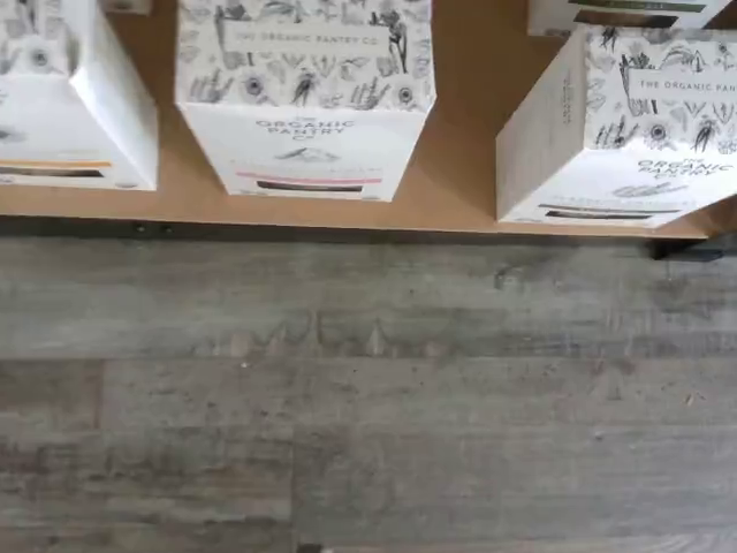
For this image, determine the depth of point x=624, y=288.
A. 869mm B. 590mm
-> B.
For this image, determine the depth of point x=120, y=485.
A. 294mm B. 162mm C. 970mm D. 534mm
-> D.
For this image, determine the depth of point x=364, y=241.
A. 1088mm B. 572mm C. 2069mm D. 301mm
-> B.
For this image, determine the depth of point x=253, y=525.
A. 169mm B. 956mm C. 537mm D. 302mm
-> C.
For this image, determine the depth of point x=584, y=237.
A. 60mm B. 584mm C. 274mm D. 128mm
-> B.
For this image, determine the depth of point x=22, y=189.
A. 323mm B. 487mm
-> B.
